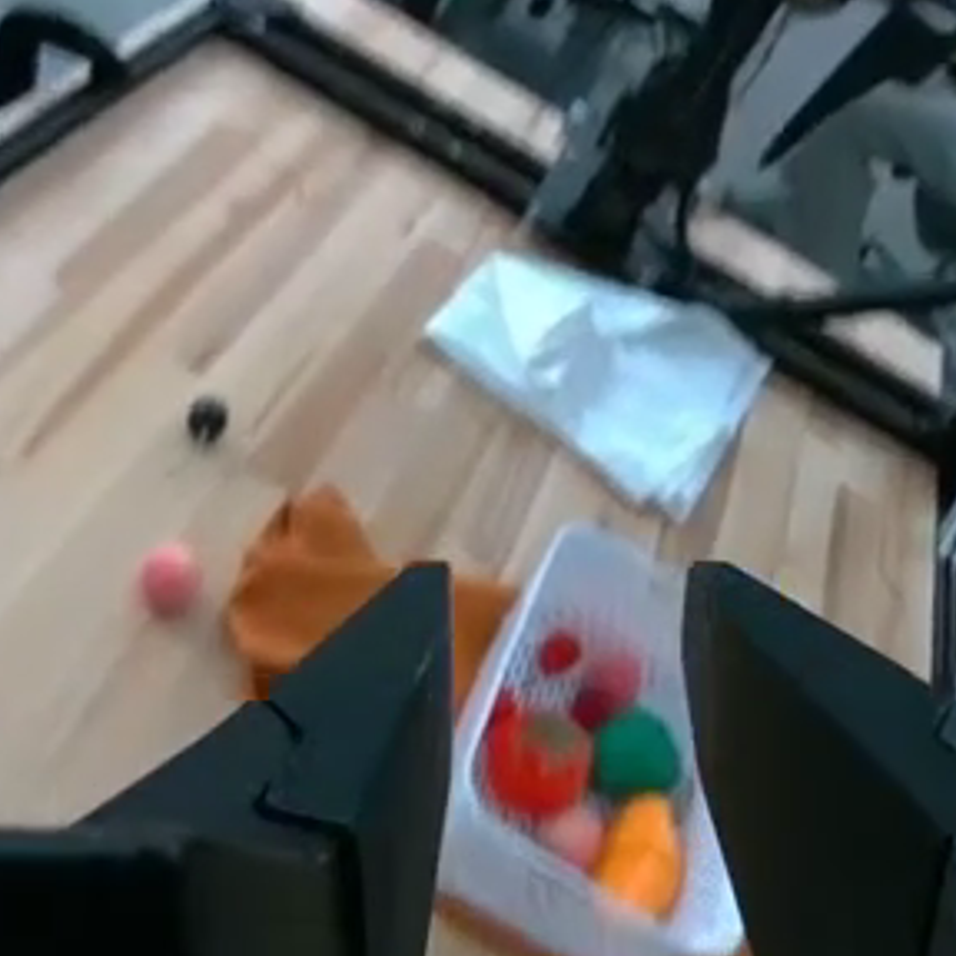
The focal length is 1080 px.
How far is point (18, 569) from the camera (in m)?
0.551
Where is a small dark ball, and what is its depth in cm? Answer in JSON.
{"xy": [204, 416], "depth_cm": 64.1}
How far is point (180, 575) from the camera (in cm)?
55.8
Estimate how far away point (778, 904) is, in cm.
8.2
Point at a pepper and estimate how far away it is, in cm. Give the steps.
Location: (638, 871)
Endpoints: (608, 832), (682, 869)
Span in the image = √((682 - 608)² + (869 - 832)²) = 83 px
Physical span ≈ 4.1 cm
Distance = focal length · physical span / span in the image = 1080 · 4.1 / 83 = 53.3 cm
